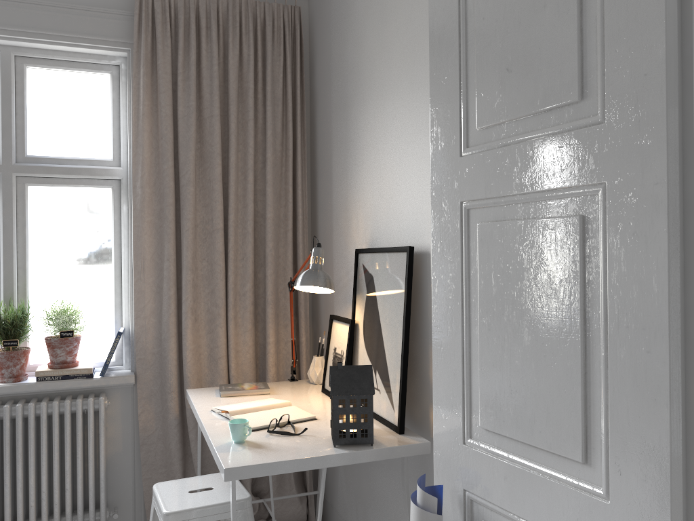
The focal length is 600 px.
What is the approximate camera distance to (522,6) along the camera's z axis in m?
1.32

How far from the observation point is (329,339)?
8.51 feet

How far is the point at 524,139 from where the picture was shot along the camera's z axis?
4.32ft

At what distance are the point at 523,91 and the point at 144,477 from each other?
2447mm

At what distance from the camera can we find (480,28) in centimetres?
143

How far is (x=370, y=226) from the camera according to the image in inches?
95.2

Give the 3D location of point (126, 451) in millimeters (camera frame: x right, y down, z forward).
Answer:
(-1051, 919, 2864)

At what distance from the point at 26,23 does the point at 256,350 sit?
183 centimetres

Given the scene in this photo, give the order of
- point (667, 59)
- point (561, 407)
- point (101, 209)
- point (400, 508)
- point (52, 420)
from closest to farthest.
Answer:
point (667, 59) < point (561, 407) < point (400, 508) < point (52, 420) < point (101, 209)

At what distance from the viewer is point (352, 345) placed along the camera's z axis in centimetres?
241

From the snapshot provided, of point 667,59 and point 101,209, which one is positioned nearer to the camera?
point 667,59

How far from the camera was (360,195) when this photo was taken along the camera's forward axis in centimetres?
251

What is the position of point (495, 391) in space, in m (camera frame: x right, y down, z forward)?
(0.35, 0.31, 1.40)

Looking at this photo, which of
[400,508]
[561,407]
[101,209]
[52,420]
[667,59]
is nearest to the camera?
[667,59]

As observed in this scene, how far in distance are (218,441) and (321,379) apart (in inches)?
35.0

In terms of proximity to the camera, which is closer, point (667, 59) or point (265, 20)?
point (667, 59)

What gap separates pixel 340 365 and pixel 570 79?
108 cm

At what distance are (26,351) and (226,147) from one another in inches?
51.4

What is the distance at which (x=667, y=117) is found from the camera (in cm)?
103

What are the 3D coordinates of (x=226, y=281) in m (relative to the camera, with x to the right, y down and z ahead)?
(-0.60, 0.12, 2.97)

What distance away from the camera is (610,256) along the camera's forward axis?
1128mm

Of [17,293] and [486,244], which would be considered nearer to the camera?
[486,244]

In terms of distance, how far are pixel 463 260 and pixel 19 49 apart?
2408 millimetres
